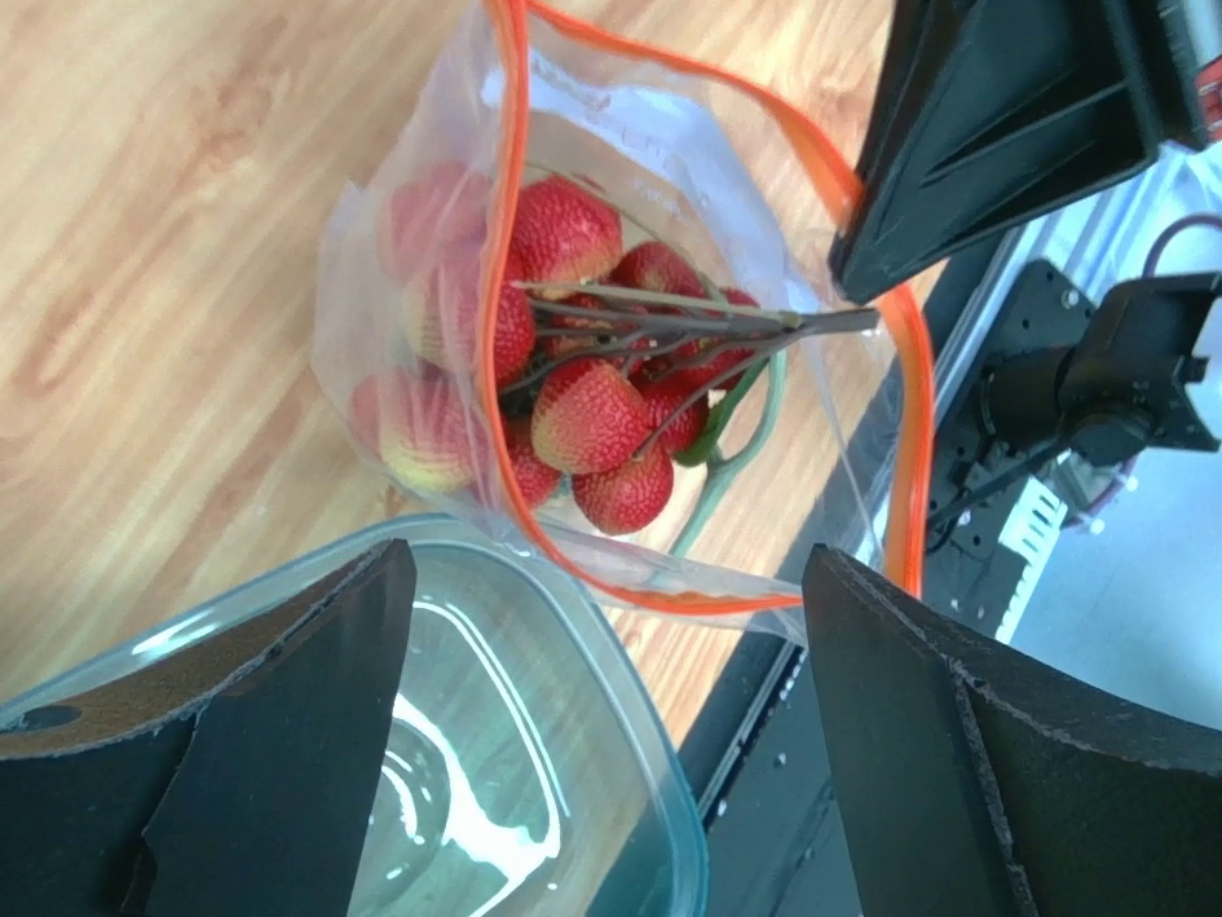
Query: Give me the width of one of the berries, please. Report lengths in meters.
Result: 0.035
Query: I'd like the distance from the camera to the berries. Report lengths in meters.
Result: 0.254
